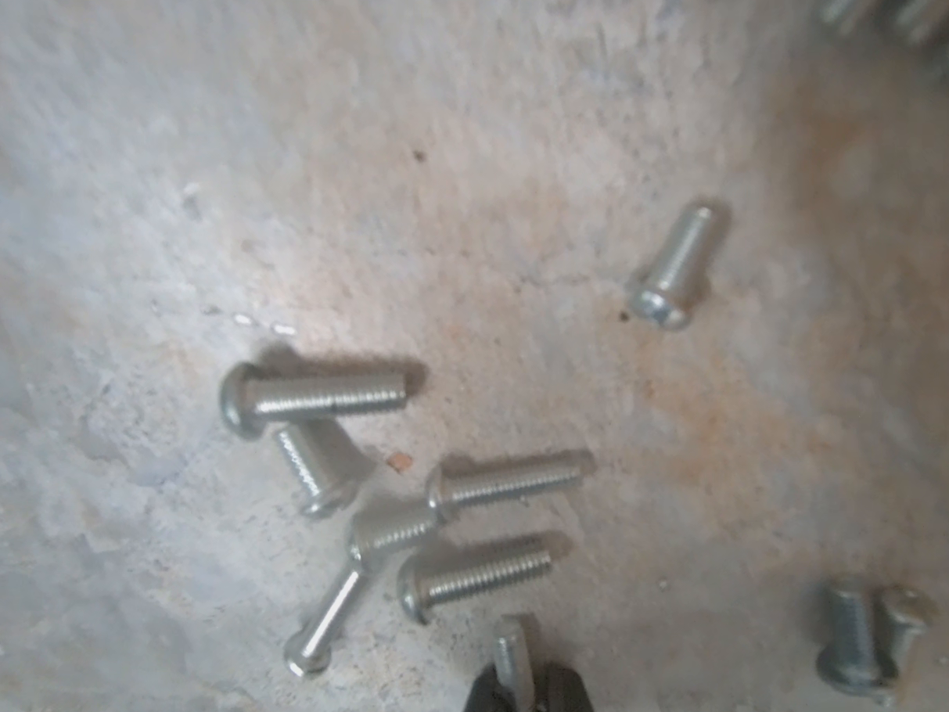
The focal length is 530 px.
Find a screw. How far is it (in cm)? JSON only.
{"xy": [486, 567], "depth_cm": 8.4}
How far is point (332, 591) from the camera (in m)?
0.089
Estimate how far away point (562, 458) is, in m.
0.081
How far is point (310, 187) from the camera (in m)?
0.069
